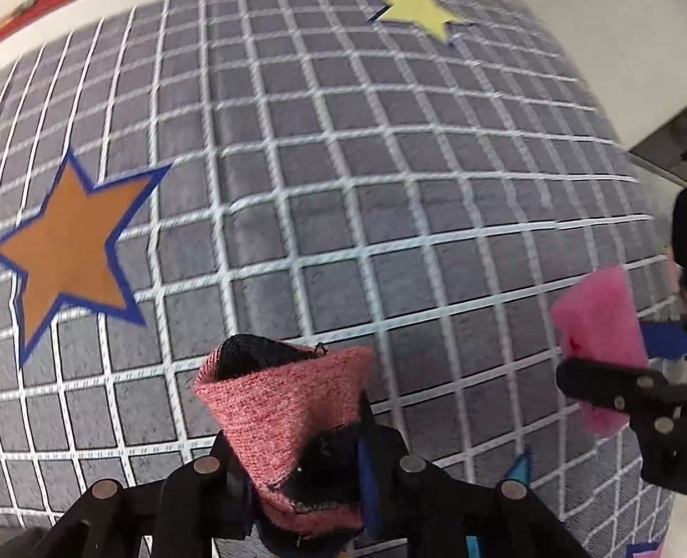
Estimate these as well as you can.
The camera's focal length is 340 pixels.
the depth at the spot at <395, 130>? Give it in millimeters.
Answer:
about 204 mm
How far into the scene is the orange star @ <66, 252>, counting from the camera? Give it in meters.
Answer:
about 0.157 m
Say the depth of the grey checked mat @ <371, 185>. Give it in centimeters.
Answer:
about 19.1 cm
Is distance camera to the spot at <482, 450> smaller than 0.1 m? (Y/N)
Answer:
N
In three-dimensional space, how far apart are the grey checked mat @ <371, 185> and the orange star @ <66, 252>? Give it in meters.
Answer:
about 0.189 m
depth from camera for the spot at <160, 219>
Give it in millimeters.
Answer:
about 170 mm
